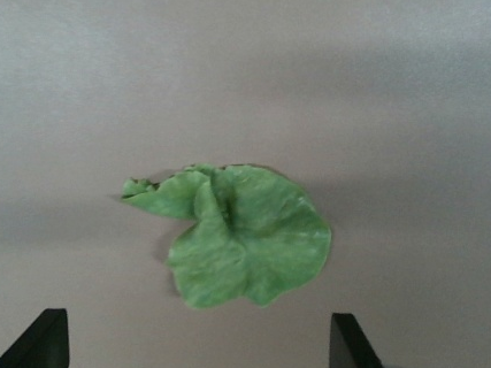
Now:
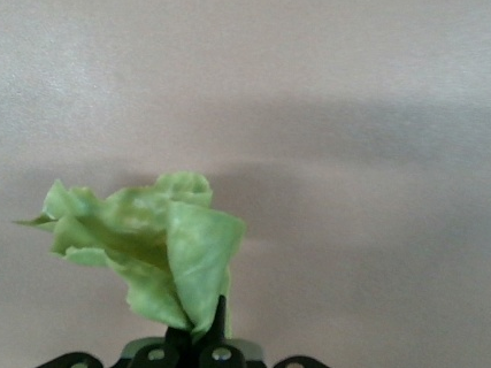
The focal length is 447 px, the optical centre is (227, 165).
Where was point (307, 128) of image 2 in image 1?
[343, 92]
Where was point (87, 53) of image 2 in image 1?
[179, 51]
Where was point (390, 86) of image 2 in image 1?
[404, 56]
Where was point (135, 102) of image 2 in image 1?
[216, 84]
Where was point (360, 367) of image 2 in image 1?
[391, 267]
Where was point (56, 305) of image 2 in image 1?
[168, 235]
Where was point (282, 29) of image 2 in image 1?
[321, 20]
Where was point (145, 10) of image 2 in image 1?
[219, 16]
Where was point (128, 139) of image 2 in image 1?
[212, 111]
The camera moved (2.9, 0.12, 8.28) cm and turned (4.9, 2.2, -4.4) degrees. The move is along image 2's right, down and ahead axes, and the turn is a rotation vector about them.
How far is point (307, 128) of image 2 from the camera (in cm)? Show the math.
In image 1: (343, 92)
Lens distortion: small
With the camera's turn undone = (343, 92) rotated by (-4.9, -2.2, 4.4) degrees = (328, 140)
Parallax in x = 328 − 307 = 21 px
Pixels from centre = 328 − 227 = 101 px
Depth = (focal length × move right − pixels from centre × move ahead) / parallax = (447 × 2.9 − 101 × 8.28) / 21 = (1296.3 − 836.28) / 21 = 460.02 / 21 = 21.9 cm
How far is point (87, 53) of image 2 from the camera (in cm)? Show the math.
In image 1: (179, 51)
Lens distortion: small
With the camera's turn undone = (179, 51) rotated by (-4.9, -2.2, 4.4) degrees = (170, 87)
Parallax in x = 170 − 87 = 83 px
Pixels from centre = 170 − 227 = -57 px
Depth = (focal length × move right − pixels from centre × move ahead) / parallax = (447 × 2.9 − (-57) × 8.28) / 83 = (1296.3 − (-471.96)) / 83 = 1768.26 / 83 = 21.3 cm
